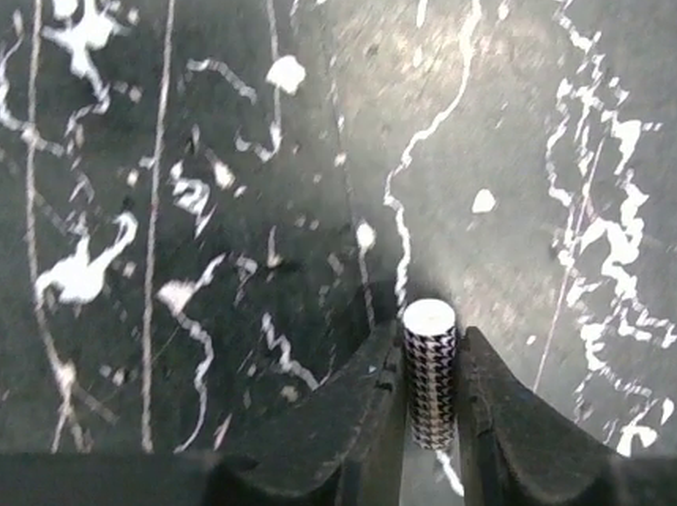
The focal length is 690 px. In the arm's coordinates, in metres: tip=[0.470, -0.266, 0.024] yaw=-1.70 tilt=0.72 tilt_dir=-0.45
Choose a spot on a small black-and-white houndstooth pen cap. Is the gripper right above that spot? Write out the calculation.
Small black-and-white houndstooth pen cap: pixel (430, 346)
Going straight down, the gripper lands at: (428, 338)
Gap right in the picture ≈ -0.005 m
Gap up in the picture ≈ 0.005 m
Picture right, in the arm's axes = (cos(yaw), sin(yaw)) = (cos(-1.70), sin(-1.70)) = (-0.129, -0.992)
Picture up, in the arm's axes = (-sin(yaw), cos(yaw)) = (0.992, -0.129)
Move = gap right * picture right + gap up * picture up = -0.005 * (-0.129, -0.992) + 0.005 * (0.992, -0.129) = (0.006, 0.004) m
Target = tip + move = (0.470, -0.266) + (0.006, 0.004) = (0.476, -0.262) m
Length of the move = sqrt(0.006^2 + 0.004^2) = 0.007 m
Lined up (within 0.02 m)? 0.007 < 0.02, so yes
